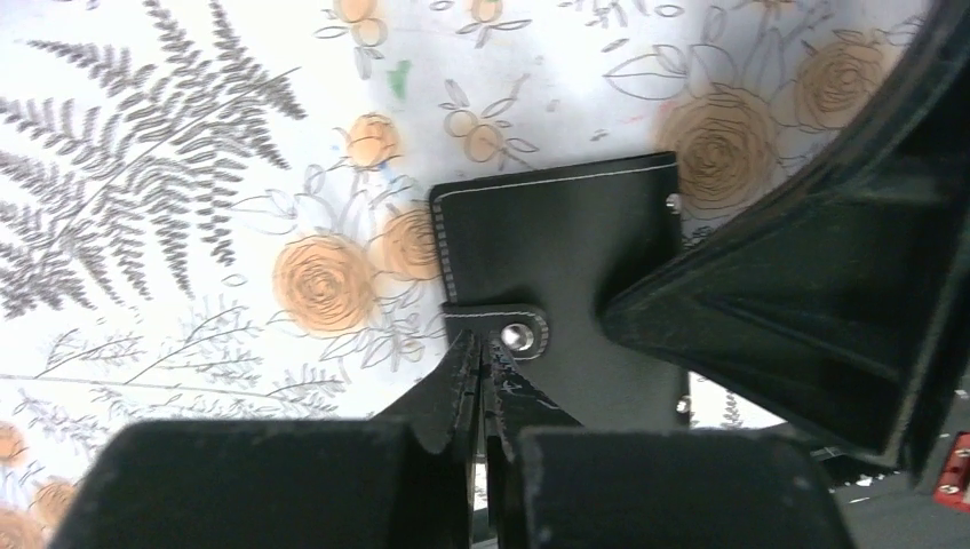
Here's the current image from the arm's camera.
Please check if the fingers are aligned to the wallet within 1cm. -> No.
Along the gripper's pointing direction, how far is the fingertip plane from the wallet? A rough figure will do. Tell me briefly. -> Estimated 3cm.
